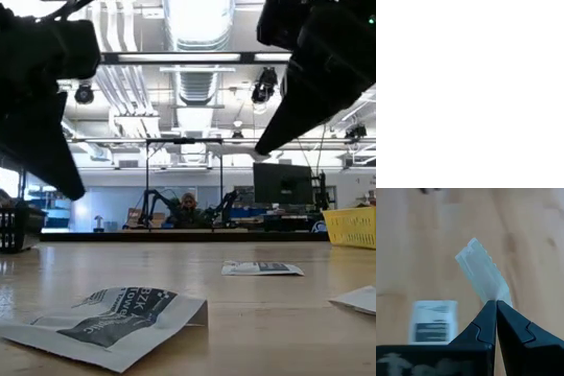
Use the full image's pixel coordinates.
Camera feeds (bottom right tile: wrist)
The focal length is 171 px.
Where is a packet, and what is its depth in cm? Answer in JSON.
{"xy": [433, 322], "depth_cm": 19.6}
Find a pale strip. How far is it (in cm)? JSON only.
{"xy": [480, 272], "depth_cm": 11.2}
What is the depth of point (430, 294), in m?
0.208
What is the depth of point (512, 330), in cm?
7.2
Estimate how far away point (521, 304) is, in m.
0.220
